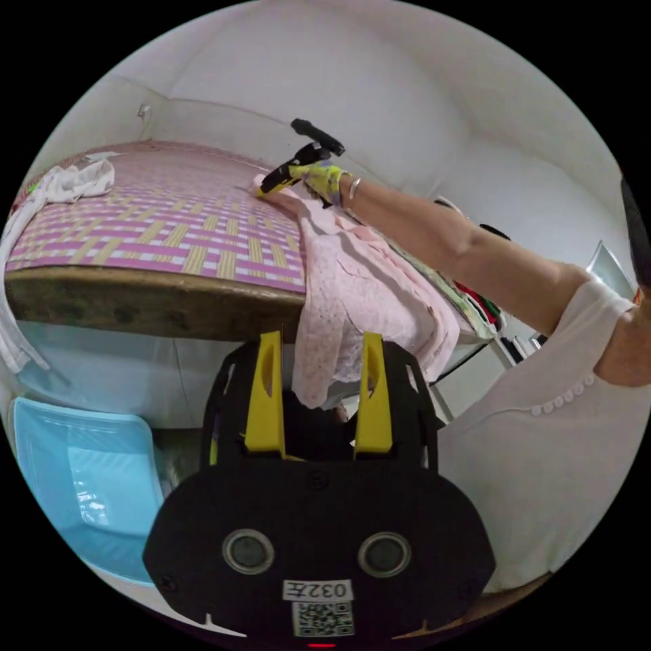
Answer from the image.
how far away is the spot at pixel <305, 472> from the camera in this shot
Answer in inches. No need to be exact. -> Looks like 2 in.
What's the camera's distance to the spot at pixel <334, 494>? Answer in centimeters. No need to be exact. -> It's 4 cm away.
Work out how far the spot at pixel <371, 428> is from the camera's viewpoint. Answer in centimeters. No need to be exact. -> 7 cm from the camera.
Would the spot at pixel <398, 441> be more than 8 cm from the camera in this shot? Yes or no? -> no
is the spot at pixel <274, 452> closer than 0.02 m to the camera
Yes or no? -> no
